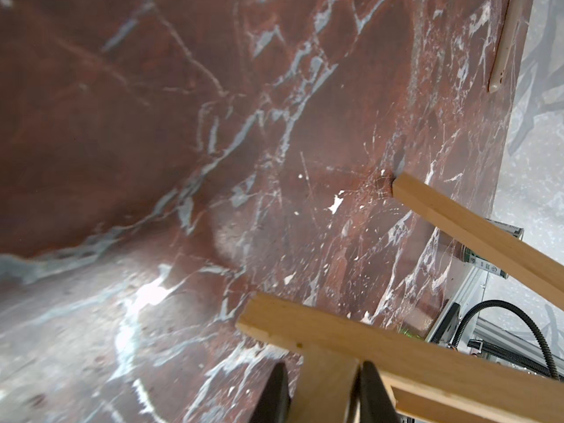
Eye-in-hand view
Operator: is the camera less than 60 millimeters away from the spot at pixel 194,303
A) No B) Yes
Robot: A) No
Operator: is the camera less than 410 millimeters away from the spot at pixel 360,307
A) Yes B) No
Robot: A) Yes
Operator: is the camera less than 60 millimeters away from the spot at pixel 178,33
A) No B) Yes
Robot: A) No
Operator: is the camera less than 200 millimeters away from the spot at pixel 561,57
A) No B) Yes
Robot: A) No
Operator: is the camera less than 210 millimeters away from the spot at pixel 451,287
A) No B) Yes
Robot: A) No
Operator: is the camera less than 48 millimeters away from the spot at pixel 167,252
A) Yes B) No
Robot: B) No
